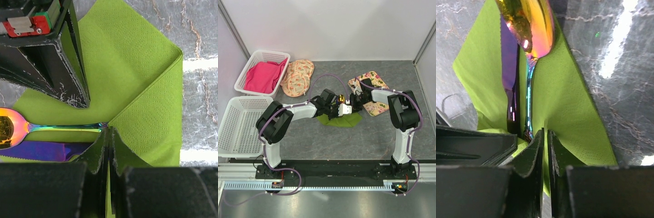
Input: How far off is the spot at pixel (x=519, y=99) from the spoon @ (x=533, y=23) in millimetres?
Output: 76mm
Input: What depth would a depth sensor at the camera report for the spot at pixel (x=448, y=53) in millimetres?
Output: 236mm
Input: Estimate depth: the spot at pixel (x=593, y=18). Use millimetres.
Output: 82mm
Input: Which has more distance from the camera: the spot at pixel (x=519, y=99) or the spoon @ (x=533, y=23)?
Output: the spot at pixel (x=519, y=99)
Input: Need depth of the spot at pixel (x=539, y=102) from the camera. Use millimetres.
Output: 140mm
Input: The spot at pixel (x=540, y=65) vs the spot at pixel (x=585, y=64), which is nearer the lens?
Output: the spot at pixel (x=585, y=64)
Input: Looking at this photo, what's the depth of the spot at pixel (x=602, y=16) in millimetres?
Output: 78mm
